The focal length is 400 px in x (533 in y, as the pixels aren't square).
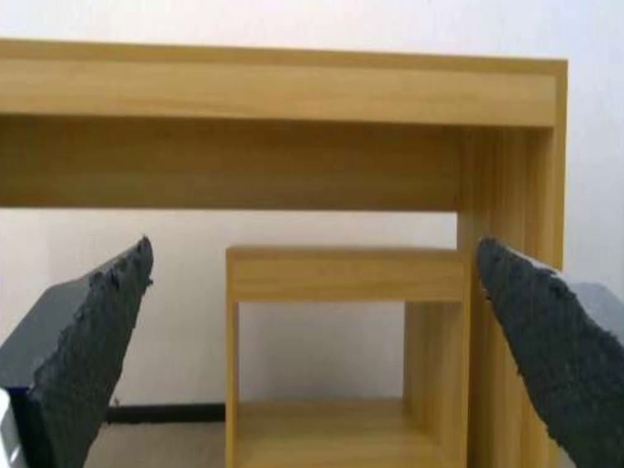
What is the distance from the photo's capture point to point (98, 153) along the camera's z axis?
3.333ft

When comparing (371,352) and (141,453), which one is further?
(371,352)

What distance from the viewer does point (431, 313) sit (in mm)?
1140

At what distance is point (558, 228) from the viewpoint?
84.1 cm

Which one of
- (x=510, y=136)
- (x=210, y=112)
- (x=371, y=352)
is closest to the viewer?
(x=210, y=112)

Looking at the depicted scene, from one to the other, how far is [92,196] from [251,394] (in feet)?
2.358

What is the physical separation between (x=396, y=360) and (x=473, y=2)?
39.74 inches

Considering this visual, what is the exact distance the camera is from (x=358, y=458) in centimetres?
99.4

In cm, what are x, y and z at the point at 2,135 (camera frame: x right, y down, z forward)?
(-80.1, -19.2, 98.4)

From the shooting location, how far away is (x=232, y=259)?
89.2cm

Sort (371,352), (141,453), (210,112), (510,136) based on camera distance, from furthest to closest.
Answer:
(371,352)
(141,453)
(510,136)
(210,112)

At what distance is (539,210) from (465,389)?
1.165 ft

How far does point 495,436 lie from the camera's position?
98.3 centimetres

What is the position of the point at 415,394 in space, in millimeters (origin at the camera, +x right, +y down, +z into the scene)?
(314, 370, 1236)

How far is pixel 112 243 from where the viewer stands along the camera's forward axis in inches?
51.92

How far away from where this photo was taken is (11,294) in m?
1.262

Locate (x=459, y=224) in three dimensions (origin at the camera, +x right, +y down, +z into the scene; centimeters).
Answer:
(42.1, -2.0, 118.1)

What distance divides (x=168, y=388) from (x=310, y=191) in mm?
733

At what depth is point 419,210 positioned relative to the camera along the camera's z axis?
3.803 feet

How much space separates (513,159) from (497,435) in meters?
0.492

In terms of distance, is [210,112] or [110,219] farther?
[110,219]

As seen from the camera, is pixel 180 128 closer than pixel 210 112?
No

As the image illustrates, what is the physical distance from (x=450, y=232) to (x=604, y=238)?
60.0cm
